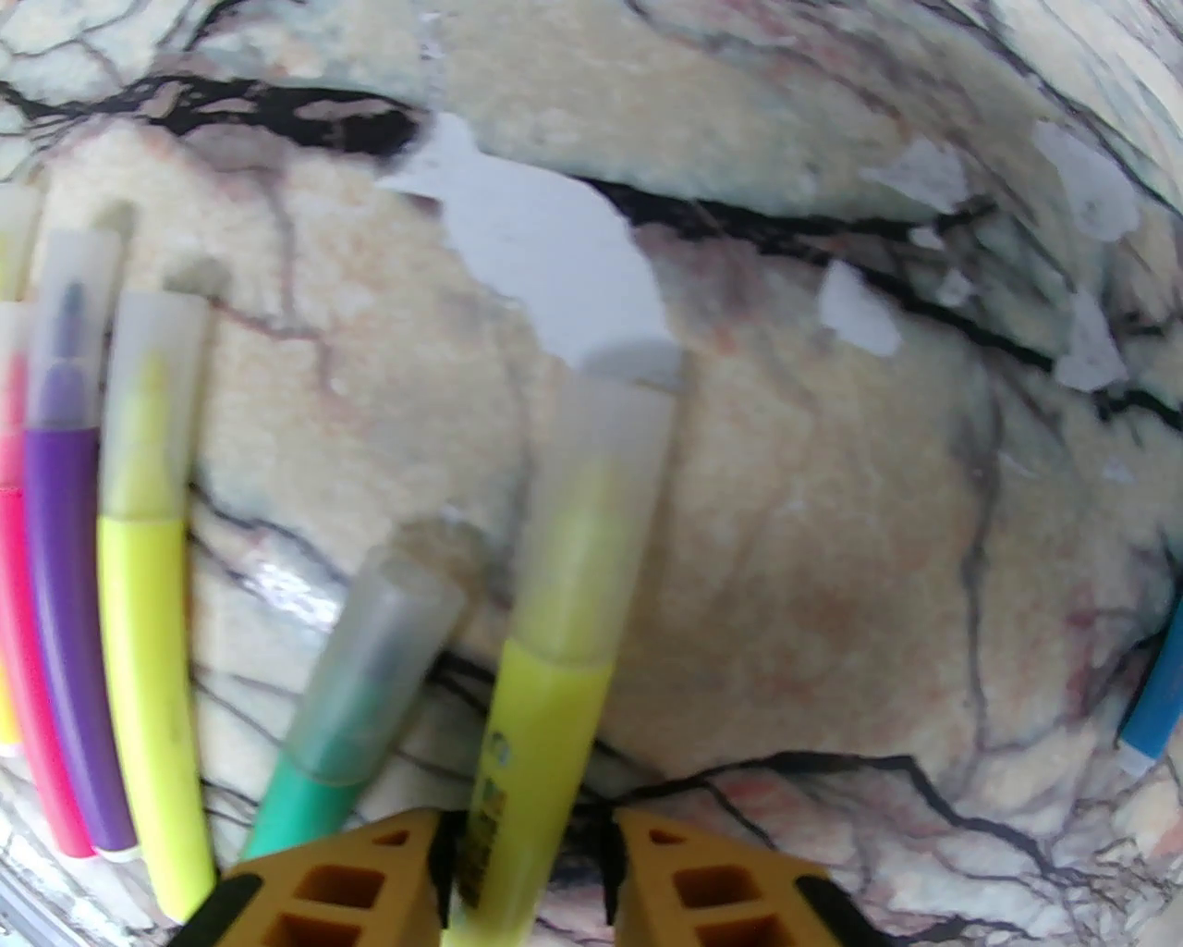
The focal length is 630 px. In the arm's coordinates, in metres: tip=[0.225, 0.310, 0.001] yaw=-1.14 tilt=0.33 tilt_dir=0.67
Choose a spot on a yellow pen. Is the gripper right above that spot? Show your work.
Yellow pen: at (541, 731)
Going straight down, the gripper lands at: (547, 788)
Error right in the picture ≈ -0.001 m
Error up in the picture ≈ 0.018 m
Picture right, in the arm's axes = (cos(yaw), sin(yaw)) = (cos(-1.14), sin(-1.14)) = (0.418, -0.909)
Picture up, in the arm's axes = (-sin(yaw), cos(yaw)) = (0.909, 0.418)
Move = error right × picture right + error up × picture up = -0.001 × (0.418, -0.909) + 0.018 × (0.909, 0.418) = (0.016, 0.008) m
New position = tip + move = (0.225, 0.310) + (0.016, 0.008) = (0.241, 0.318) m
Distance to move = √(0.016² + 0.008²) = 0.018 m
Lined up (within 0.02 m)? 0.018 < 0.02, so yes
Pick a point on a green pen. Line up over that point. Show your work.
Green pen: at (310, 781)
Going straight down, the gripper lands at: (547, 788)
Error right in the picture ≈ -0.036 m
Error up in the picture ≈ 0.002 m
Picture right, in the arm's axes = (cos(yaw), sin(yaw)) = (cos(-1.14), sin(-1.14)) = (0.418, -0.909)
Picture up, in the arm's axes = (-sin(yaw), cos(yaw)) = (0.909, 0.418)
Move = error right × picture right + error up × picture up = -0.036 × (0.418, -0.909) + 0.002 × (0.909, 0.418) = (-0.013, 0.034) m
New position = tip + move = (0.225, 0.310) + (-0.013, 0.034) = (0.212, 0.344) m
Distance to move = √((-0.013)² + 0.034²) = 0.036 m
Already lined up (within 0.02 m)? 0.036 ≥ 0.02, so no
